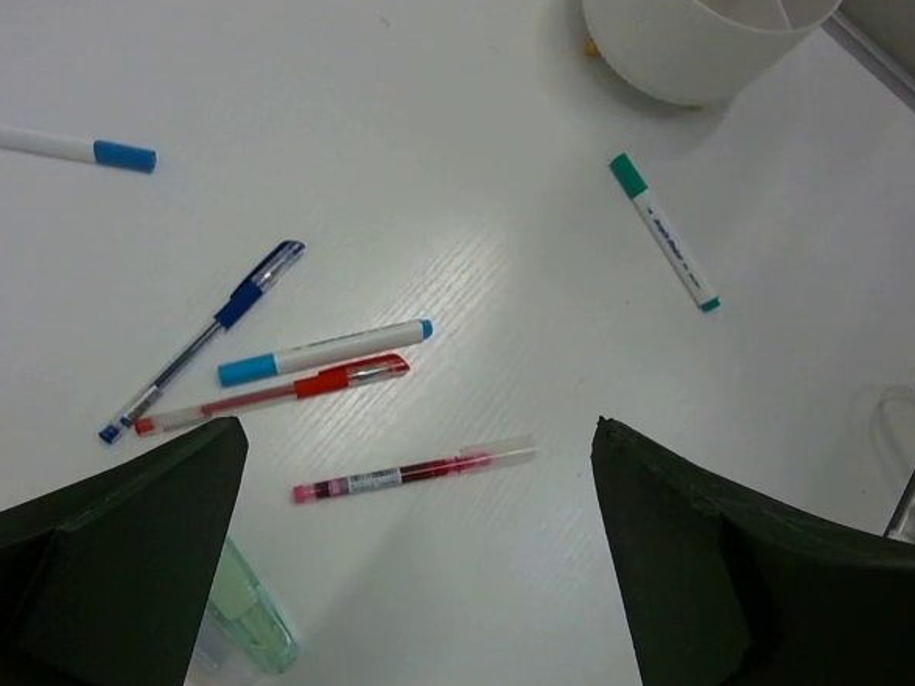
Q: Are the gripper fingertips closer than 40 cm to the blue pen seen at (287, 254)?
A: Yes
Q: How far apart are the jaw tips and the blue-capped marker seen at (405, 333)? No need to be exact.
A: 21 cm
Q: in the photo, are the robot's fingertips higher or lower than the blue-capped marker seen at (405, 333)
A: Lower
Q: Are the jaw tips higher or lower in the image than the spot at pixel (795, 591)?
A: Higher
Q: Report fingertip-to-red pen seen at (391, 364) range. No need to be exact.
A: 21 cm
